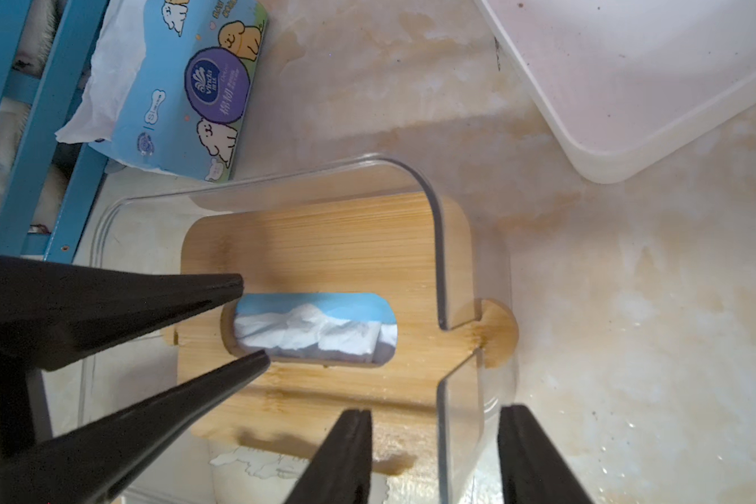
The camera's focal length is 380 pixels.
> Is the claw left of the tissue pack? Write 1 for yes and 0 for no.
0
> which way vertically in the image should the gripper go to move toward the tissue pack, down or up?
Up.
